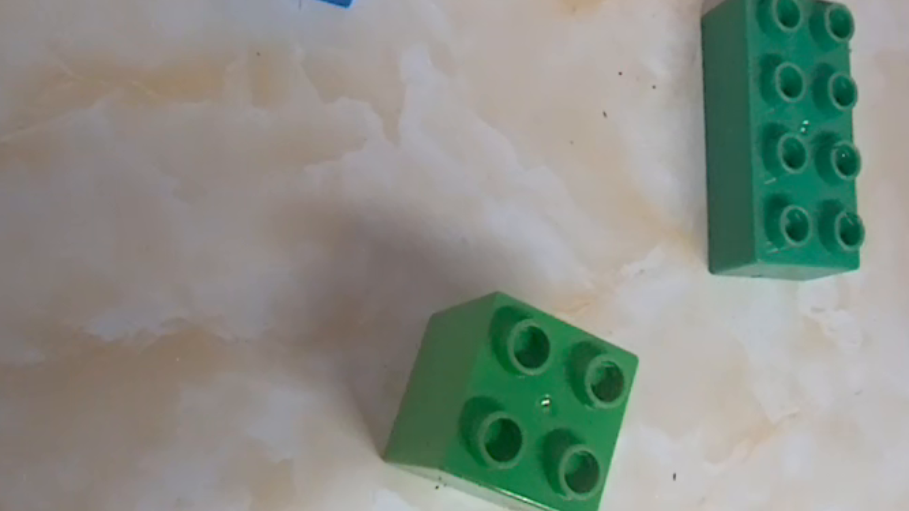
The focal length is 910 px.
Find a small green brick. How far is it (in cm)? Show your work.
Pixel: (513, 413)
Opposite edges: (485, 497), (547, 315)
Apparent size = √((547 − 485)² + (497 − 315)²) = 192 px
Real size ≈ 3.2 cm
Depth = focal length × real size ÷ apparent size = 910 × 3.2 ÷ 192 = 15.2 cm
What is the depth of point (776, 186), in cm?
21.4
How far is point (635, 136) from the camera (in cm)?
22.3
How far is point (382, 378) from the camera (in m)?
0.19
